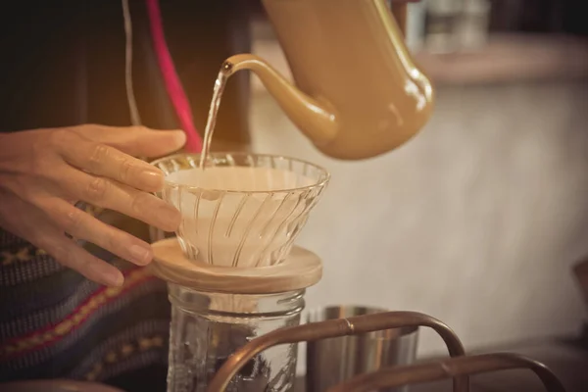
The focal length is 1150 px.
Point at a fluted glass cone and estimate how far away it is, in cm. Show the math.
Location: (241, 204)
Endpoints: (163, 198), (318, 200)
Size in the image = √((318 - 163)² + (200 - 198)²) = 155 px
Physical size ≈ 10.2 cm
Distance from the camera = focal length · physical size / size in the image = 1150 · 10.2 / 155 = 75.7 cm
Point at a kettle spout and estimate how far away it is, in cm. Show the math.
Location: (289, 99)
Endpoints: (235, 55), (335, 136)
Size in the image = √((335 - 235)² + (136 - 55)²) = 129 px
Physical size ≈ 9.3 cm
Distance from the camera = focal length · physical size / size in the image = 1150 · 9.3 / 129 = 82.9 cm
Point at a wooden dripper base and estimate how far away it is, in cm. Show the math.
Location: (235, 275)
Endpoints: (149, 268), (321, 275)
Size in the image = √((321 - 149)² + (275 - 268)²) = 172 px
Physical size ≈ 11.2 cm
Distance from the camera = focal length · physical size / size in the image = 1150 · 11.2 / 172 = 74.9 cm
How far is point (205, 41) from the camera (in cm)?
96.0
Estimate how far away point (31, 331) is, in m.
0.882
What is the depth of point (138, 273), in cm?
92.9
